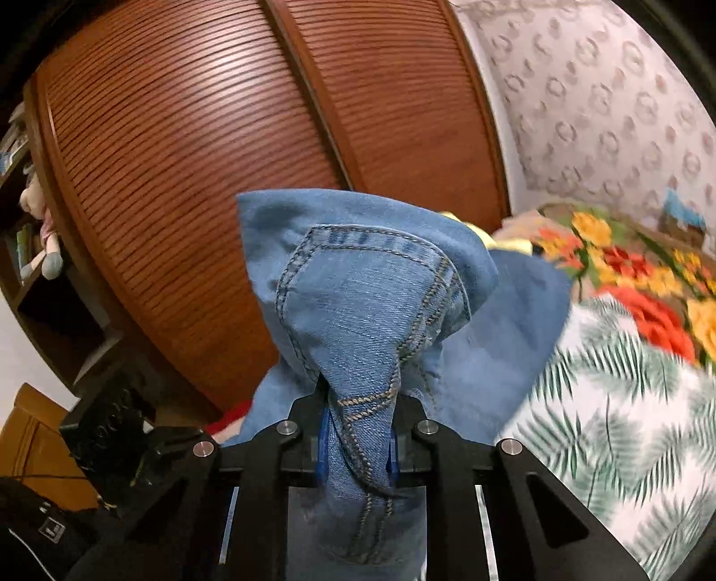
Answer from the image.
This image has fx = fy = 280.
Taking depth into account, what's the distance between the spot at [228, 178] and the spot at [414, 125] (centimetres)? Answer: 51.0 cm
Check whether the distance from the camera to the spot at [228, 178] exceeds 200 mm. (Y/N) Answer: Y
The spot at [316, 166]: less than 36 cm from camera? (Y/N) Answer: N
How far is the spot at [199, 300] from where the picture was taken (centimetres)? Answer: 57.2 cm
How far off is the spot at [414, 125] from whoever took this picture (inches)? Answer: 25.5 in
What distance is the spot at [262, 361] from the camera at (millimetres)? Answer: 701 mm
